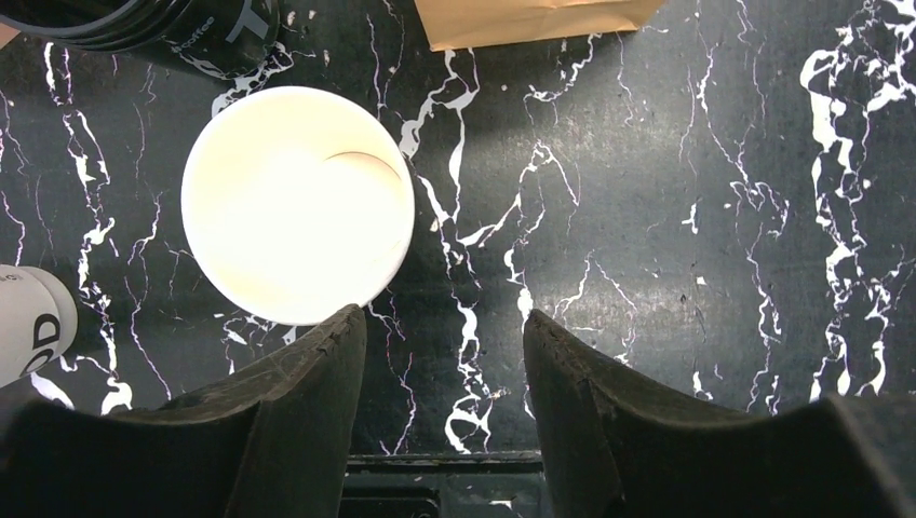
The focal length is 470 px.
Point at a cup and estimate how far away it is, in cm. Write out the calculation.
Pixel: (36, 301)
Edge pixels: (38, 269), (38, 368)
Apparent size = 368 - 269 = 99 px
Real size ≈ 5.7 cm
Depth = focal length · real size / apparent size = 470 · 5.7 / 99 = 27.1 cm
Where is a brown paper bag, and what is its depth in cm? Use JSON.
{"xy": [466, 24], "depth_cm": 21.8}
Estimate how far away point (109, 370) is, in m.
0.285
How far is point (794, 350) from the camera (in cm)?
25.9
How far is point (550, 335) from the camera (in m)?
0.118
